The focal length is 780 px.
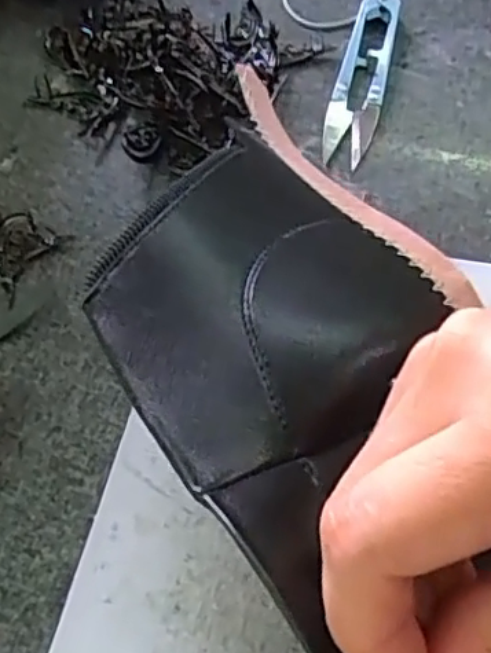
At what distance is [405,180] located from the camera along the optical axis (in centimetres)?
33.0

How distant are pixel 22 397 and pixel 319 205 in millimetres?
133

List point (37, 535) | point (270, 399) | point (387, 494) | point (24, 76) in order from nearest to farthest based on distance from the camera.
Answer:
1. point (387, 494)
2. point (270, 399)
3. point (37, 535)
4. point (24, 76)

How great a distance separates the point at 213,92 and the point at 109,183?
6.1 cm

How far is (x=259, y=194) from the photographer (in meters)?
0.28

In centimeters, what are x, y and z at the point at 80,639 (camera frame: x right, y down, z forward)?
(-4.7, 9.0, 22.4)

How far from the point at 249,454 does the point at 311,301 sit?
7.3cm

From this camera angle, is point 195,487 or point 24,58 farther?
point 24,58

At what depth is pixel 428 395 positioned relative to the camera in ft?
0.49

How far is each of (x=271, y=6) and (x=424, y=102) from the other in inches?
3.91

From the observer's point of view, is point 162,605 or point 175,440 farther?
point 162,605

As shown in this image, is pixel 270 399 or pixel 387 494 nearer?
pixel 387 494

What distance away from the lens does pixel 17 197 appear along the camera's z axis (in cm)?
34.3

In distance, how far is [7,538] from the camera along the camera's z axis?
26.6cm

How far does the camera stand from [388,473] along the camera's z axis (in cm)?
13.9

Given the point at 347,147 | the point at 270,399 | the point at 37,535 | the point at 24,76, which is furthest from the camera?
the point at 24,76

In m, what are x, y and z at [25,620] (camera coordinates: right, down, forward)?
(-0.071, 0.095, 0.253)

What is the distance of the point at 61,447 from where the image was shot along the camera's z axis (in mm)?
281

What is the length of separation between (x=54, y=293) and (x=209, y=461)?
0.15 meters

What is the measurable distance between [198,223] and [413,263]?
75 mm

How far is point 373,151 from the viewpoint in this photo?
1.108 ft

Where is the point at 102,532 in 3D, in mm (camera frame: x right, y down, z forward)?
(-44, 63, 238)

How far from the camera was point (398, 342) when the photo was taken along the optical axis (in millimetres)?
243
